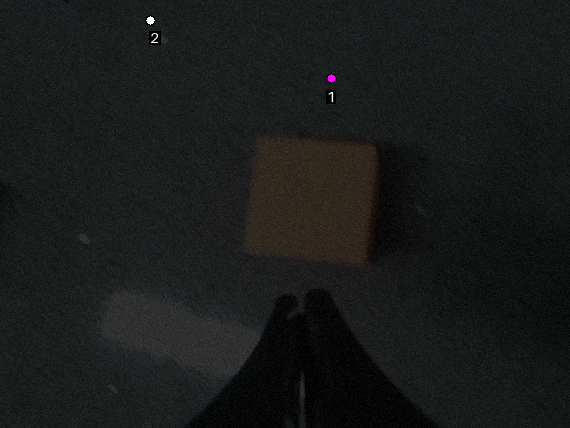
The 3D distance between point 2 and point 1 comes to 13.2 cm.
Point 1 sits 32.2 cm from the camera.
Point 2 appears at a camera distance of 35.3 cm.
